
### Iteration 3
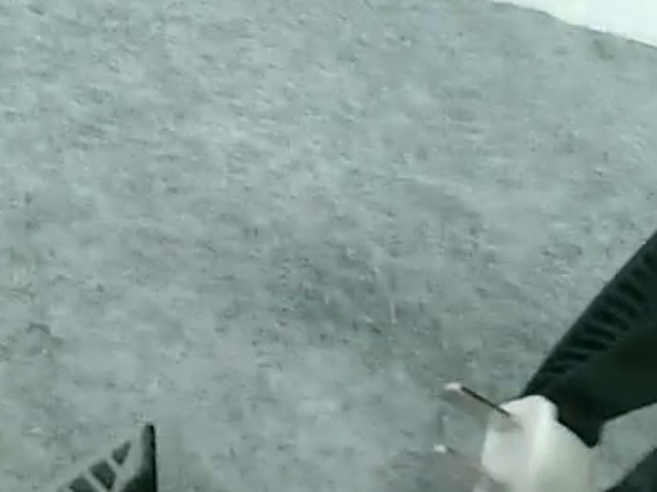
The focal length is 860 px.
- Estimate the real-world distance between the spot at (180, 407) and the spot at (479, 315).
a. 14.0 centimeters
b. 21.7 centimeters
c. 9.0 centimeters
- c

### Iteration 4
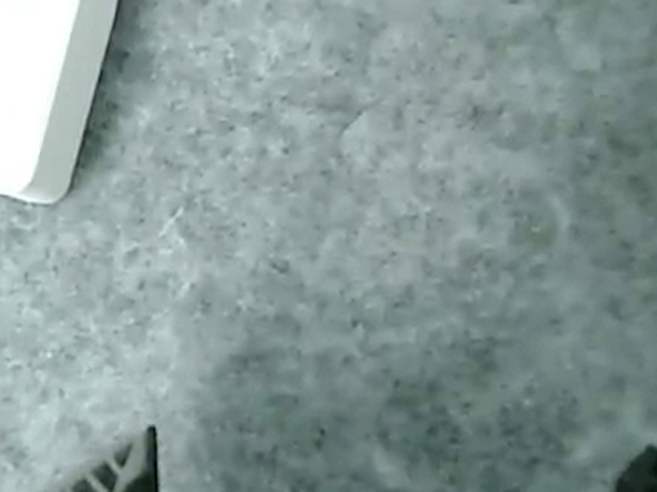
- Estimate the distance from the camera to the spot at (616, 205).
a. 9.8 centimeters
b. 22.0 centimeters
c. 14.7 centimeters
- c
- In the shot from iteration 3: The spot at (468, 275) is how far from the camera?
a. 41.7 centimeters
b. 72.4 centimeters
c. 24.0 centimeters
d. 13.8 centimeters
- c
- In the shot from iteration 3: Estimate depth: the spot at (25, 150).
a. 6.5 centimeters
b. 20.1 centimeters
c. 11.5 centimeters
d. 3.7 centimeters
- b
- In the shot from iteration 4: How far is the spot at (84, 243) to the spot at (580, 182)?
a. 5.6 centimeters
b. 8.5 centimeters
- b
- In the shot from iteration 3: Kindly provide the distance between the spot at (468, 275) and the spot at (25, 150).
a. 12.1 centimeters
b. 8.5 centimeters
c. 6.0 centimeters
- a
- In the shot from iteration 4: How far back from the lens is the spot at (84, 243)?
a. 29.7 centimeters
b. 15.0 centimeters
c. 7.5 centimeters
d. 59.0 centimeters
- b
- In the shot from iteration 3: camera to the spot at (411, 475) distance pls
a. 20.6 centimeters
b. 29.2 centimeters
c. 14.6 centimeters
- a
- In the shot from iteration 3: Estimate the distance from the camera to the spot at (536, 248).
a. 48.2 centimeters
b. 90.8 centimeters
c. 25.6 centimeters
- c
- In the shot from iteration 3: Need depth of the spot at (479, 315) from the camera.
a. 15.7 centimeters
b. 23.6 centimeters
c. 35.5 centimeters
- b
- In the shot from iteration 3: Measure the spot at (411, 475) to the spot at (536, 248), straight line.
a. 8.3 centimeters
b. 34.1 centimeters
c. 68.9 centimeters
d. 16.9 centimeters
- a
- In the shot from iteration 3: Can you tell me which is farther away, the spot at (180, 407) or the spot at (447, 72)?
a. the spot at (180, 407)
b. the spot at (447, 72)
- b
